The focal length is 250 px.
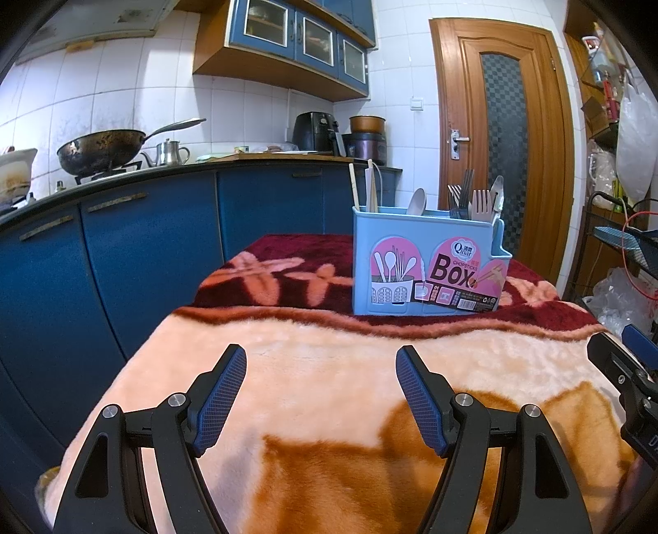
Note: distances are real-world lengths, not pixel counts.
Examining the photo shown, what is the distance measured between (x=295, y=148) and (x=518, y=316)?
48.62 inches

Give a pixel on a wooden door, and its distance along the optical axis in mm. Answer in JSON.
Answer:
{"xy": [501, 143], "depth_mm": 994}

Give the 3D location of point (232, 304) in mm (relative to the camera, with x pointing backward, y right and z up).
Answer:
(-284, -106, -27)

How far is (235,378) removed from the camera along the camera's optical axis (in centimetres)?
10.0

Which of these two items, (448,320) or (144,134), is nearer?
(448,320)

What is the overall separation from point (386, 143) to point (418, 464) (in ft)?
5.40

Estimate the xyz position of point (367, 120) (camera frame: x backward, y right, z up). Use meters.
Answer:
(-1.279, 0.264, 0.960)

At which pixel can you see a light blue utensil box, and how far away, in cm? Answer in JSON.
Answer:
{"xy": [427, 263], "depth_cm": 23.7}

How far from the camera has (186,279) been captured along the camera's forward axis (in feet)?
2.03

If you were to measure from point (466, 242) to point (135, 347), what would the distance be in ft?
2.43

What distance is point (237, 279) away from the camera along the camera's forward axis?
1.123ft

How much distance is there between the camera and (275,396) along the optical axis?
0.16 m

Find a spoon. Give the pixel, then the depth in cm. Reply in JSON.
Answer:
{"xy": [417, 201], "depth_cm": 26.1}

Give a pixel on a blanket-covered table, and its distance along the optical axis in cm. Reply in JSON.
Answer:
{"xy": [329, 369], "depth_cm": 18.6}

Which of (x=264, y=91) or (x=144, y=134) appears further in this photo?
(x=264, y=91)

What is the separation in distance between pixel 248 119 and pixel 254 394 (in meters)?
1.37

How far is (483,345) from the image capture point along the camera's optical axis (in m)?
0.20

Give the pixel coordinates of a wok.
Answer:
(103,150)

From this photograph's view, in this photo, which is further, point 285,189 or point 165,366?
point 285,189

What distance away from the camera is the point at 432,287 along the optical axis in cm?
24.6

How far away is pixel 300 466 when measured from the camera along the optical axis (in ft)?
0.37

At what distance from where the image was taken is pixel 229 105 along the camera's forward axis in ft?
3.26
